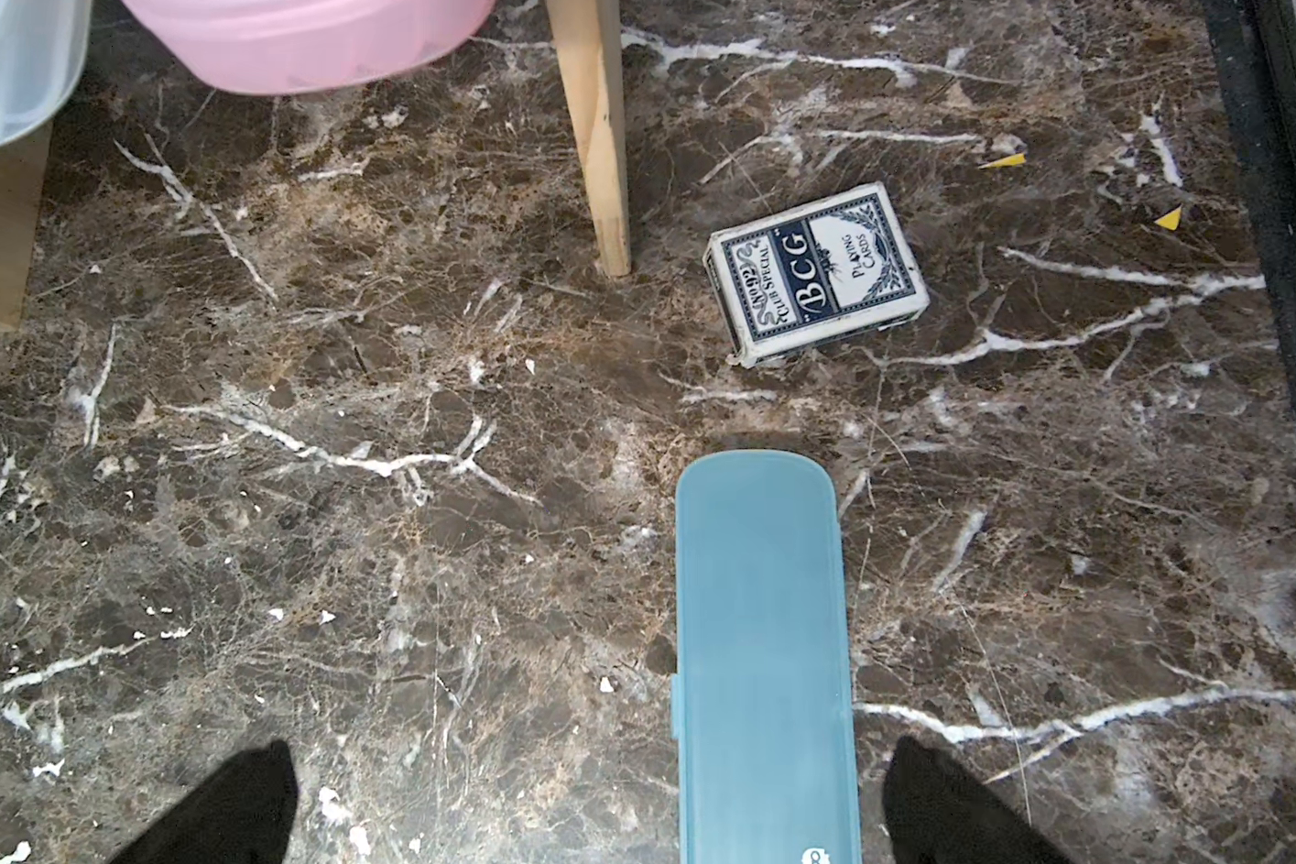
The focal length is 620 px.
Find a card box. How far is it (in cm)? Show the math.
Location: (814, 269)
Edges: (722, 304), (905, 246)
Apparent size = √((905 - 722)² + (304 - 246)²) = 192 px
Real size ≈ 9.3 cm
Depth = focal length · real size / apparent size = 620 · 9.3 / 192 = 30.0 cm
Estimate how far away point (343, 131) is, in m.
0.385
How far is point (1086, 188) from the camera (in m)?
0.316
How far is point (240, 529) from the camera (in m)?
0.339
